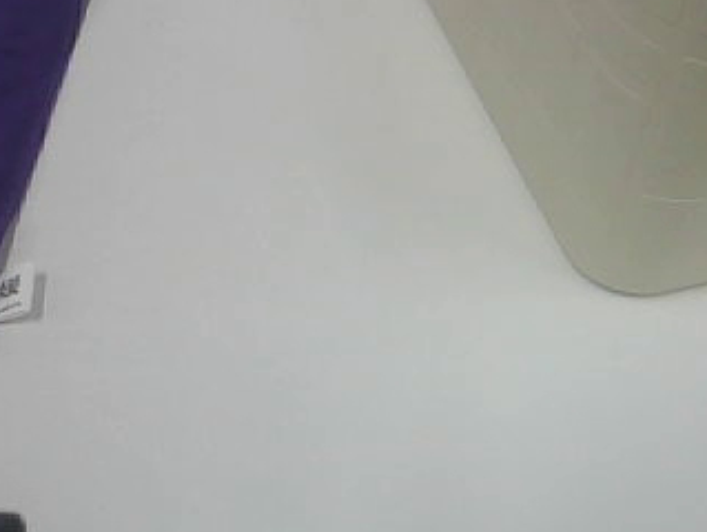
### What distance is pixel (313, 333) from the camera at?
0.437m

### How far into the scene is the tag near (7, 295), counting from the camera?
0.447m

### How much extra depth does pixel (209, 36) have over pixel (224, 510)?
0.164m

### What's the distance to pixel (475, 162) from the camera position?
0.499m

